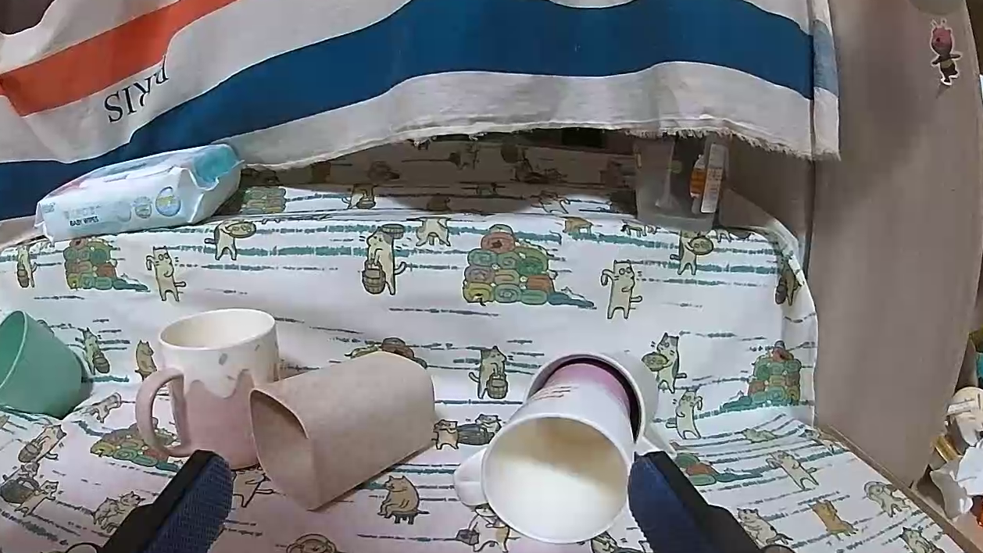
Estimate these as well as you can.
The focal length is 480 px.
The true width of the beige square cup at (329,428) is 0.074 m.
The beige square cup at (329,428) lies at roughly 0.250 m from the camera.
The estimated depth of the green cup at (30,372) from the camera is 0.320 m.
Ranking the white mug at (216,354) and the baby wipes pack by depth, the farther comes out as the baby wipes pack.
